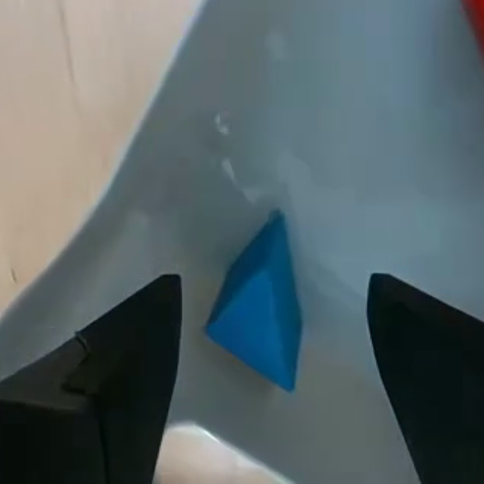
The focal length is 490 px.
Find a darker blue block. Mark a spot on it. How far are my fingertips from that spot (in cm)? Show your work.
Where the fingertips would meet: pixel (270, 301), depth ≈ 11.0 cm
Darker blue block: pixel (260, 302), depth ≈ 14.3 cm
Forward = object depth - fingertip depth = 14.3 - 11.0 = 3.3 cm
Right of the fingertips ≈ 0.0 cm
Down from the fingertips ≈ 0.6 cm
Total distance = √(forward² + right² + down²) = √(3.3² + 0.0² + 0.6²) = 3.4 cm
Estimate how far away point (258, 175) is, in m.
0.154
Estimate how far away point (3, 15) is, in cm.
15.1
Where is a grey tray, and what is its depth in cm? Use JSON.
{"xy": [372, 105], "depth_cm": 13.9}
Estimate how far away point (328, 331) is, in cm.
17.0
